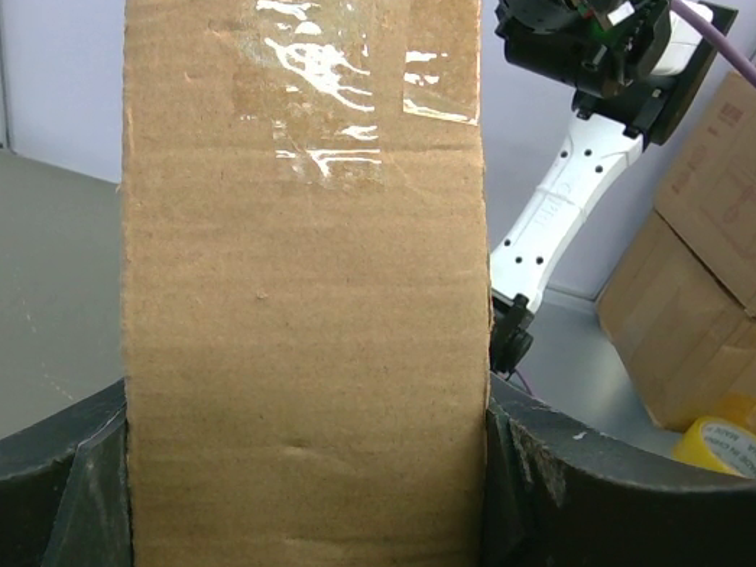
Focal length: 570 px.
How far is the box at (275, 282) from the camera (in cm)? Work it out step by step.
Actual size: about 6.2 cm
Edge pixels: (125, 282), (487, 282)
Size in the image = 487 - 125 = 362 px
Depth = focal length * actual size / size in the image = 570 * 6.2 / 362 = 9.8 cm
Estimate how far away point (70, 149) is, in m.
0.926
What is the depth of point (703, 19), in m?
0.426
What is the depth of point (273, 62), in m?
0.094
